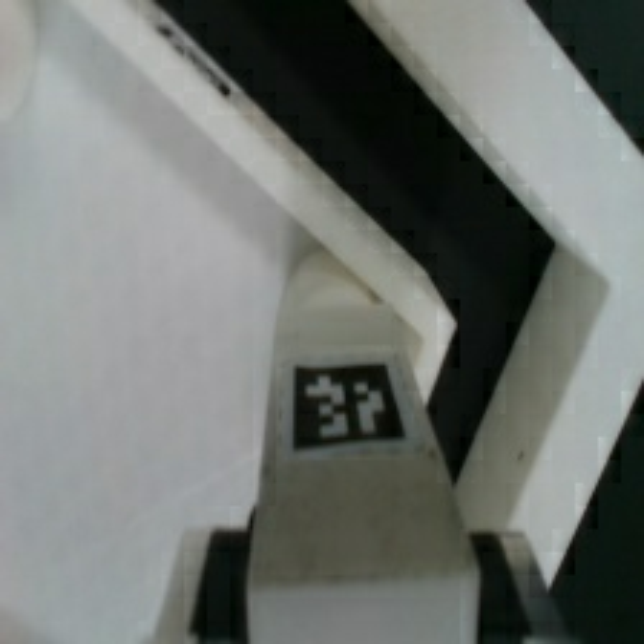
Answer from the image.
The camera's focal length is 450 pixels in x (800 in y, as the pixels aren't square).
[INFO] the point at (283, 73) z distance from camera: 0.14 m
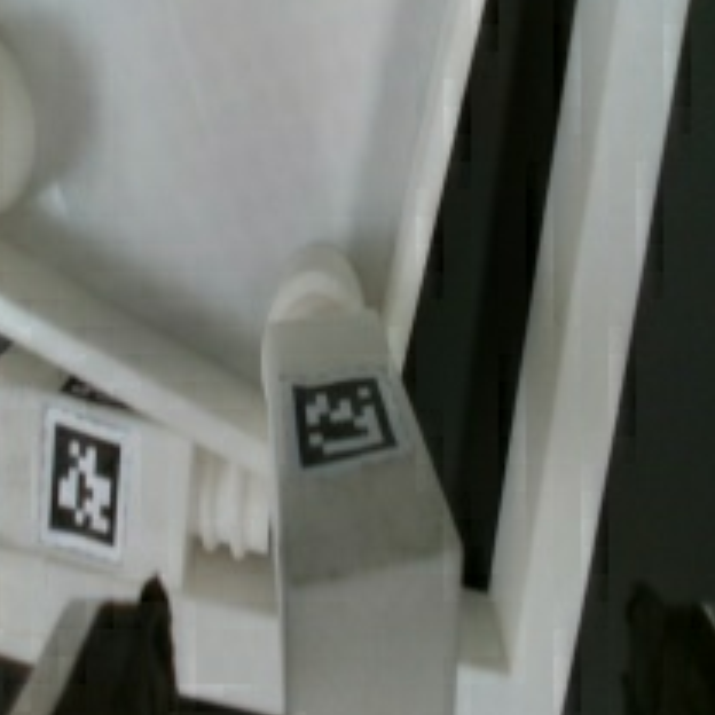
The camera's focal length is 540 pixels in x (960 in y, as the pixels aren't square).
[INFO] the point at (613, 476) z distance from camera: 0.20 m
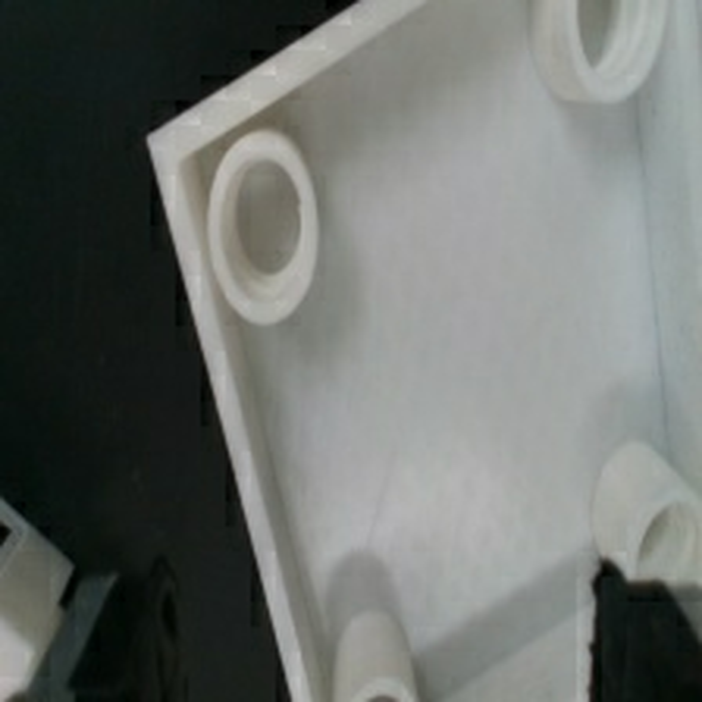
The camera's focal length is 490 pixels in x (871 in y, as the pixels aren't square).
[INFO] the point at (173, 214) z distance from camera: 0.14 m
